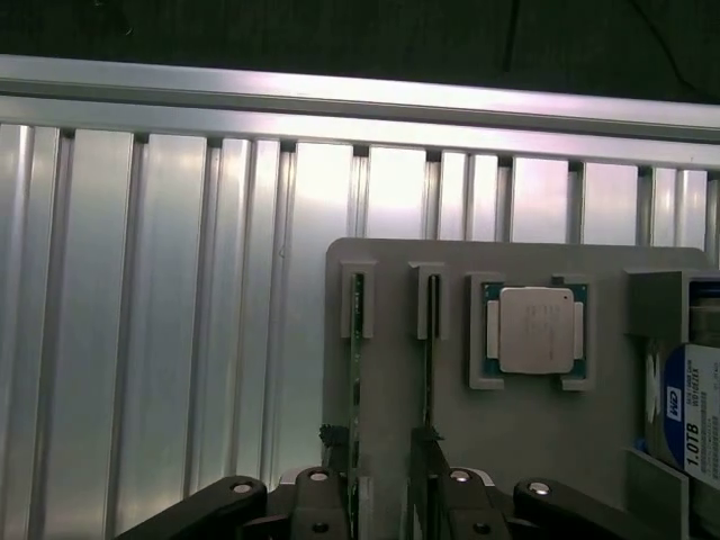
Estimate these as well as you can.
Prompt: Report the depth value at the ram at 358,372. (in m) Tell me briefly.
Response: In this image, the depth of the ram at 358,372 is roughly 0.218 m.

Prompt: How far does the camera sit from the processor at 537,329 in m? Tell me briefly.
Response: Relative to the camera, the processor at 537,329 sits at a depth of 0.218 m.

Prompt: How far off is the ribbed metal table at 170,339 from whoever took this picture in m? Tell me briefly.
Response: Along the camera's viewing axis, the ribbed metal table at 170,339 is 0.234 m out.

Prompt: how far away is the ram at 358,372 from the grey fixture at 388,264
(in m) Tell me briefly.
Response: The estimated distance from the ram at 358,372 to the grey fixture at 388,264 is 0.057 m.

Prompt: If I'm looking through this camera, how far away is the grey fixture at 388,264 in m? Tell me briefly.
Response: The grey fixture at 388,264 is at a depth of 0.232 m.

